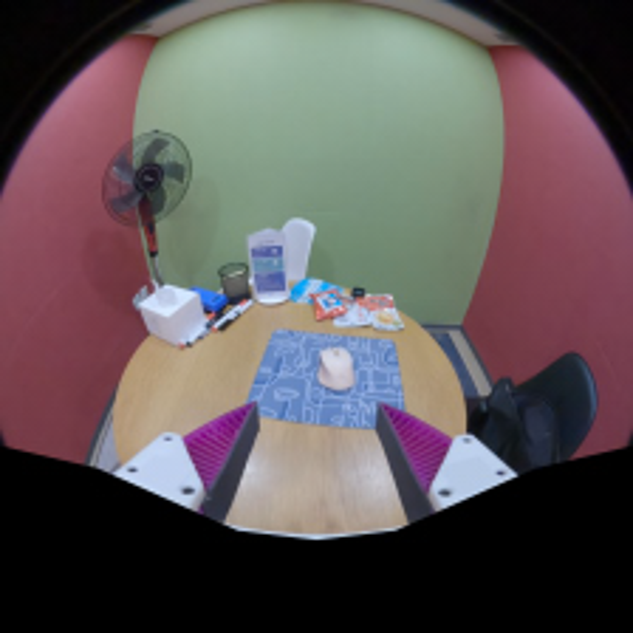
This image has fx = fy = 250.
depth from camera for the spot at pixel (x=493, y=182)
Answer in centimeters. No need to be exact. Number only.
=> 109
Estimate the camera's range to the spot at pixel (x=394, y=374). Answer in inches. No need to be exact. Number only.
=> 20
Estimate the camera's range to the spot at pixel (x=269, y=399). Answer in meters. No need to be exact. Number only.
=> 0.44
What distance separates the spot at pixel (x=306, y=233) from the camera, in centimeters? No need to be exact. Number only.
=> 106
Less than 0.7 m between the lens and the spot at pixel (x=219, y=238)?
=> No.
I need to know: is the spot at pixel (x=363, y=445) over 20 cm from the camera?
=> Yes.
